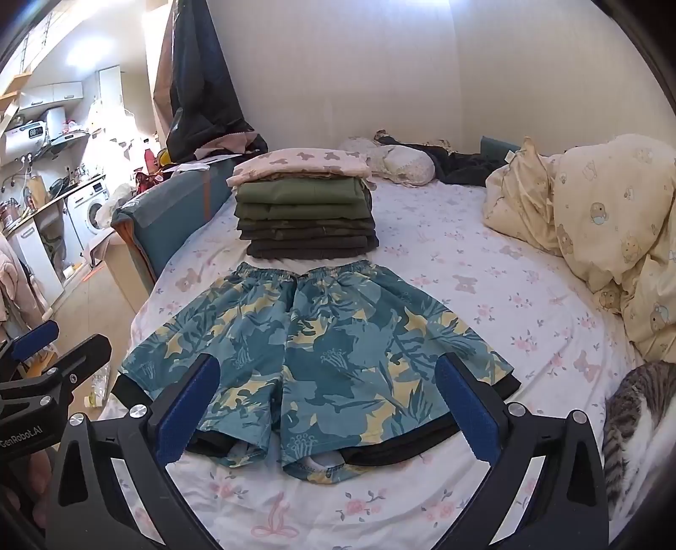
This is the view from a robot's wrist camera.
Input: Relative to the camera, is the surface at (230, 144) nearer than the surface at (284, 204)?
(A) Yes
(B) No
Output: B
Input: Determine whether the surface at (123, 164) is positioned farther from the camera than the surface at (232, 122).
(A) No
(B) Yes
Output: B
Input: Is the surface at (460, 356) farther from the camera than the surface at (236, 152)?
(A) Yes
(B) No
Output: B
